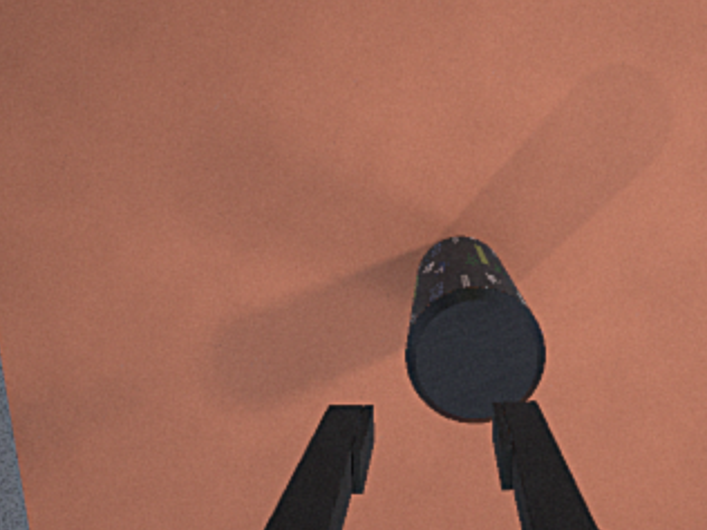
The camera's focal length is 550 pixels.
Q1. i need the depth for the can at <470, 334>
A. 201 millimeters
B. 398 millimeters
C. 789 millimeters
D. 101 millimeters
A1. A. 201 millimeters

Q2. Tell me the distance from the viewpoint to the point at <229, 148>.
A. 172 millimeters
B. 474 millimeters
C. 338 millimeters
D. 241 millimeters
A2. C. 338 millimeters

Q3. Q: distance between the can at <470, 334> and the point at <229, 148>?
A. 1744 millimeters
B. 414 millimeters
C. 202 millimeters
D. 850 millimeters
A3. C. 202 millimeters

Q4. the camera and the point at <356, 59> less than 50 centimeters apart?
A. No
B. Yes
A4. B. Yes

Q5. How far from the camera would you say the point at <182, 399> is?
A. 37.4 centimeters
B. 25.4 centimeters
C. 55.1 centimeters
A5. A. 37.4 centimeters

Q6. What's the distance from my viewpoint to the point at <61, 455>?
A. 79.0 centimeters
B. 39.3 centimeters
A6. B. 39.3 centimeters

